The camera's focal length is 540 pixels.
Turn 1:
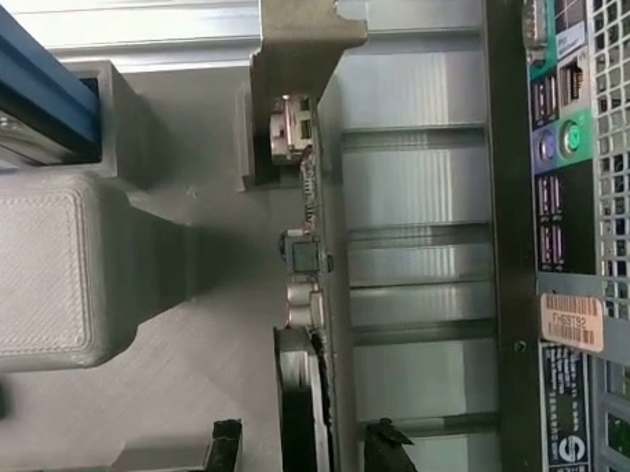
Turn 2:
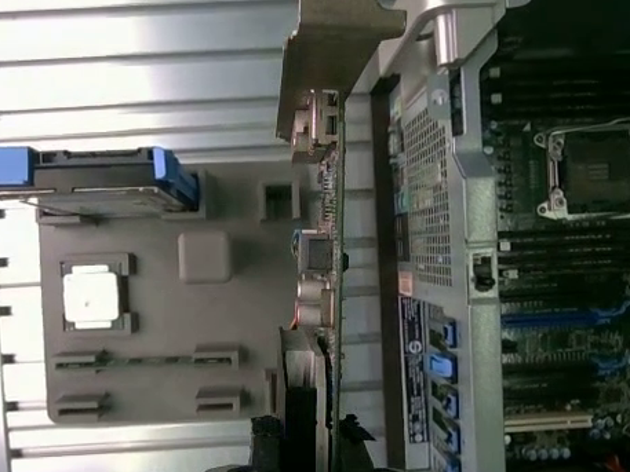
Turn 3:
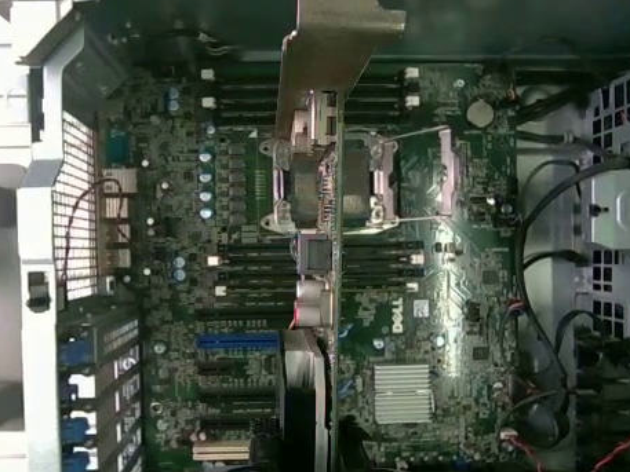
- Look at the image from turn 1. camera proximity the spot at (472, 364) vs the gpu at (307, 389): the gpu at (307, 389)
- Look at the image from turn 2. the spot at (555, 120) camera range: 45 centimetres
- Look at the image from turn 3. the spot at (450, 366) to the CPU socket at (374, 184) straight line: 15 centimetres
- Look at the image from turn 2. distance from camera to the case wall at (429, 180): 35 centimetres
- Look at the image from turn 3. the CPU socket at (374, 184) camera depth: 41 centimetres
